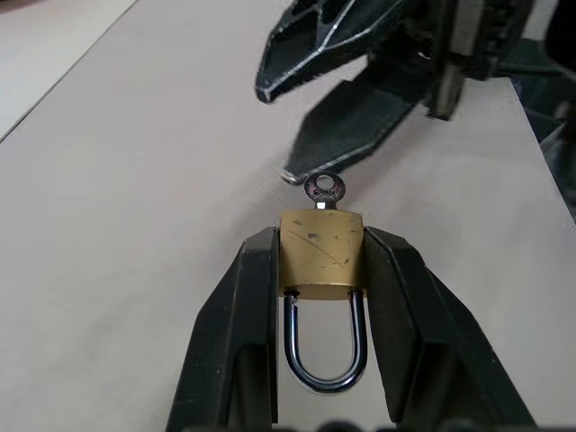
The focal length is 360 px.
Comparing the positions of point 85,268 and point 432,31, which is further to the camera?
point 85,268

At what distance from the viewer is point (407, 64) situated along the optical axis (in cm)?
11.9

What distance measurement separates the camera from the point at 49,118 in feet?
0.845

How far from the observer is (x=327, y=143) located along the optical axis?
0.106 metres

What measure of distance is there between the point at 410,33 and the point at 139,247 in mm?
164

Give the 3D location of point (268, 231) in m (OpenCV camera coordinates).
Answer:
(-0.005, 0.004, 0.096)

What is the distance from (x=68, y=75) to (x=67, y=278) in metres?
0.200

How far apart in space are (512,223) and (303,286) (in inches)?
7.54

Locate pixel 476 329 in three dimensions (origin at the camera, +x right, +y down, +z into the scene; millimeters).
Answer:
(34, 20, 63)

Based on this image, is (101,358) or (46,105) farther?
(46,105)

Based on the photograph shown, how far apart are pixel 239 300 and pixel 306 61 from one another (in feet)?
0.202

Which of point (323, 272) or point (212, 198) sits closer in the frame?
point (323, 272)

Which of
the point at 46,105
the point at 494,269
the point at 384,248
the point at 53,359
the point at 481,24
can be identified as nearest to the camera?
the point at 384,248

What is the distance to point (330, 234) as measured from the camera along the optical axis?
0.309ft

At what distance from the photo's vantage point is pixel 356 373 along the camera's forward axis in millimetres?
82

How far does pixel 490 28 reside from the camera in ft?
0.341

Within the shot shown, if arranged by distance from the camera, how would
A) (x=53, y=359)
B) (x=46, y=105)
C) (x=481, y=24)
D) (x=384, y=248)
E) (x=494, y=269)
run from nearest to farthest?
(x=384, y=248), (x=481, y=24), (x=53, y=359), (x=494, y=269), (x=46, y=105)

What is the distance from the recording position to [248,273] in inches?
2.89

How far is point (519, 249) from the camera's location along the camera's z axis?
0.209m

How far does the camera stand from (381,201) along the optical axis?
22.5 centimetres

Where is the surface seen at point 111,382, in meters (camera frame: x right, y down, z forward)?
(-0.076, 0.071, 0.151)

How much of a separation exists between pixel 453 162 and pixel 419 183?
1.46 inches

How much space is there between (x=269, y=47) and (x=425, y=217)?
160 mm
